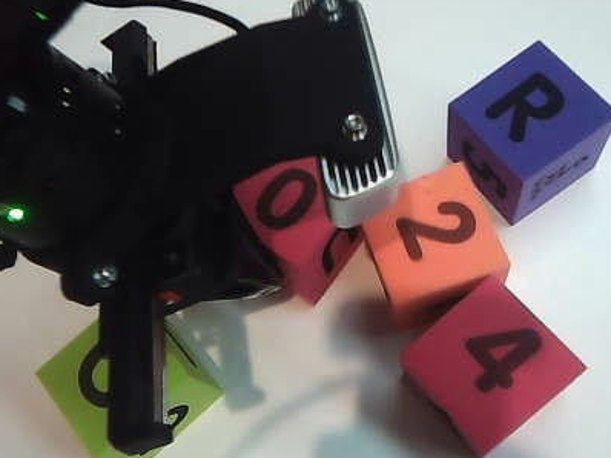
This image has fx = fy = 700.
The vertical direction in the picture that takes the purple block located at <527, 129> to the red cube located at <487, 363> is down.
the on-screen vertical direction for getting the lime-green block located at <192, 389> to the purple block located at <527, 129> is up
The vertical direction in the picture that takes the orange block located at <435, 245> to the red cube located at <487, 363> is down.
